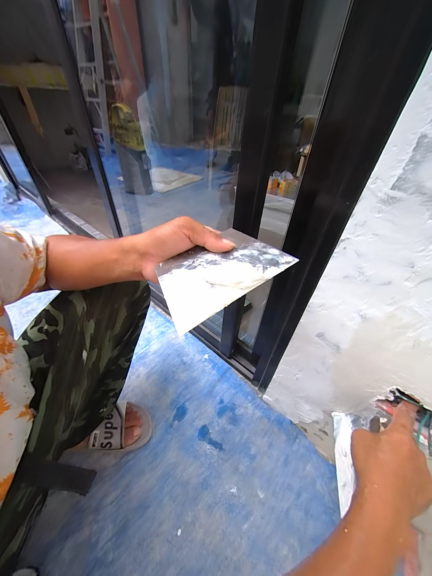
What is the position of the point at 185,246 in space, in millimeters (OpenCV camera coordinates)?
(-35, -49, 244)

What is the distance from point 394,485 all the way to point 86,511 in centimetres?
55.4

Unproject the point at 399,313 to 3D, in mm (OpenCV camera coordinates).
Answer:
(224, 31, 256)

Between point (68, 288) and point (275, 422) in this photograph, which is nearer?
point (68, 288)

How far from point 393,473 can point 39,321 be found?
0.56 meters

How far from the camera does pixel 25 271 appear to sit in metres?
0.28

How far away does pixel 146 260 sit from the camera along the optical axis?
0.814 feet

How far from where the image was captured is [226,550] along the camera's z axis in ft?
1.30

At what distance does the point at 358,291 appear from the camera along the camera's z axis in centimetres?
27.4

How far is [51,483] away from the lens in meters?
0.24

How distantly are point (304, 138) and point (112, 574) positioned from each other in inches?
45.35

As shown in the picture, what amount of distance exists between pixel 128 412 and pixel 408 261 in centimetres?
65.2

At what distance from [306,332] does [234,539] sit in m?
0.42

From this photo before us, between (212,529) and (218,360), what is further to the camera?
(218,360)

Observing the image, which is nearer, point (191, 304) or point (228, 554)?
point (191, 304)

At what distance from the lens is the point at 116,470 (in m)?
0.48

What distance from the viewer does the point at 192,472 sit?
470 millimetres

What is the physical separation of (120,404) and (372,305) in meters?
0.61

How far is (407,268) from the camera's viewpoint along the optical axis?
0.23 meters

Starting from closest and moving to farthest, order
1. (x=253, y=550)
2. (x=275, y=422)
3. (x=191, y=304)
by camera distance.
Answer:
(x=191, y=304), (x=253, y=550), (x=275, y=422)

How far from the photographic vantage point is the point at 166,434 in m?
0.53

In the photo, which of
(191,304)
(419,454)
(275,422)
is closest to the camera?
(191,304)

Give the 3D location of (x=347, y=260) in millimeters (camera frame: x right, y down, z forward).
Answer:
(164, -35, 263)
